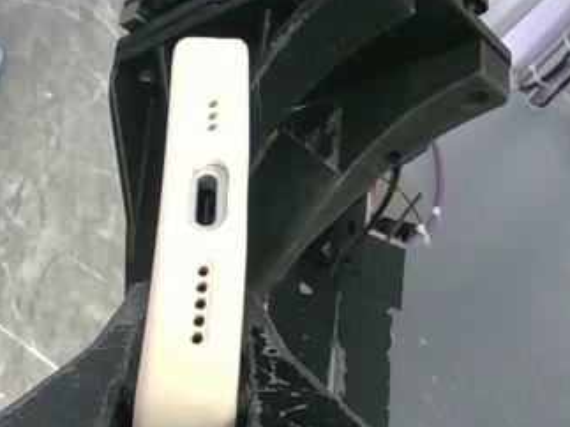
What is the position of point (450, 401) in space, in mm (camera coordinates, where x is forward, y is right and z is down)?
(633, 134, 154)

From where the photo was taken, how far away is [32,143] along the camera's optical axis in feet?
1.943

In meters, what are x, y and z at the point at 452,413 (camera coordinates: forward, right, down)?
(0.629, 0.135, 0.162)

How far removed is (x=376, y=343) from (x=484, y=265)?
6.63 inches

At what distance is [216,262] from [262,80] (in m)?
0.114

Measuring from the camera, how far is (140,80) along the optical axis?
0.241 m

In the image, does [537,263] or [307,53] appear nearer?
[307,53]

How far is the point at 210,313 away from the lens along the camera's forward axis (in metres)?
0.093

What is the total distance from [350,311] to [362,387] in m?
0.066

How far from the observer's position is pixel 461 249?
73.7 cm

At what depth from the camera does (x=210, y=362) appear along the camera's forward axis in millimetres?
90

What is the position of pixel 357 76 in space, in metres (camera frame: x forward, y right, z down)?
(0.241, 0.022, -0.043)

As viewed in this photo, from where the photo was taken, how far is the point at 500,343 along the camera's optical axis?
0.694 m

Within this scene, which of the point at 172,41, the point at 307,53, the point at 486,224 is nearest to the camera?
the point at 307,53

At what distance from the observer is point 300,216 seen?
240mm

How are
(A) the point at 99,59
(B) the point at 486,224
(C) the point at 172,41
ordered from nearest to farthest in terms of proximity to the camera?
(C) the point at 172,41 < (A) the point at 99,59 < (B) the point at 486,224

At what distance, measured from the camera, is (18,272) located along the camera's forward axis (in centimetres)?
52.9

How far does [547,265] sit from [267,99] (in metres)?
0.635

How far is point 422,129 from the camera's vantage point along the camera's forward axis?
238mm

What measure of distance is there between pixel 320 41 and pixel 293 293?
434 millimetres

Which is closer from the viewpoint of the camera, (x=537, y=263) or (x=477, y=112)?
(x=477, y=112)

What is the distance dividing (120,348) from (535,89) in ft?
2.918

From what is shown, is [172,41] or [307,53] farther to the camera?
[172,41]
